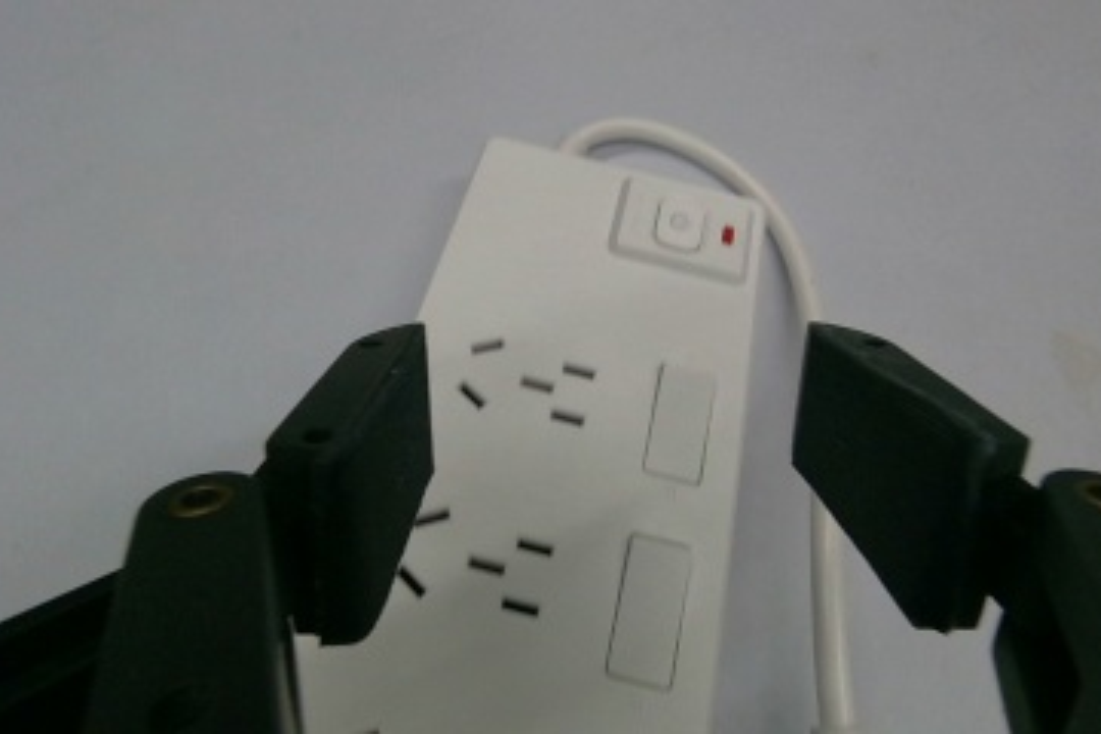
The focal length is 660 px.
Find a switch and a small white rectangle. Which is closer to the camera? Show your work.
Switch: at (683, 218), depth ≈ 18.5 cm
Small white rectangle: at (656, 576), depth ≈ 14.2 cm
Compare the depths: 14.2 < 18.5
Closer: small white rectangle
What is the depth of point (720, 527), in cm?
14.9
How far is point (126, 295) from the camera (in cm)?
18.8
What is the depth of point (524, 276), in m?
0.175
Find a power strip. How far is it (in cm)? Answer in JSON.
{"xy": [545, 634], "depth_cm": 13.5}
